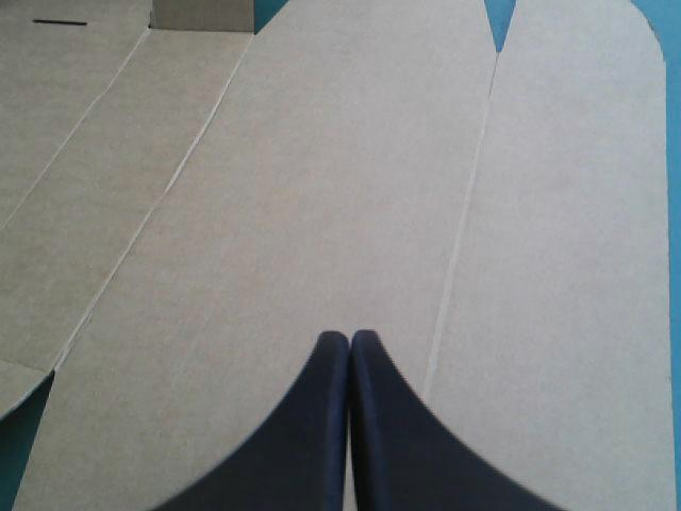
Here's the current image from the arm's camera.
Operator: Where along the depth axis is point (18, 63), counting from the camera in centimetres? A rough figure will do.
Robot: Close to 42 cm.
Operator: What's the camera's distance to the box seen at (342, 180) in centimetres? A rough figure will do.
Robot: It's about 32 cm away.
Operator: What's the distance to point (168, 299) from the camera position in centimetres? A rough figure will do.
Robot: About 28 cm from the camera.
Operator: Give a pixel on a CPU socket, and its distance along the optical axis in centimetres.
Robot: I don't see a CPU socket.
